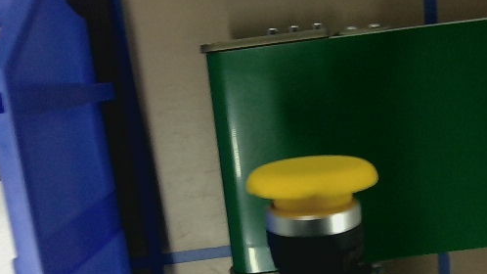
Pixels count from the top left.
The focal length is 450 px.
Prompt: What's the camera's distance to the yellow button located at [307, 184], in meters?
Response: 0.143 meters

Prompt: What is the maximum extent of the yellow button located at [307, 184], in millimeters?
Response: 43 millimeters

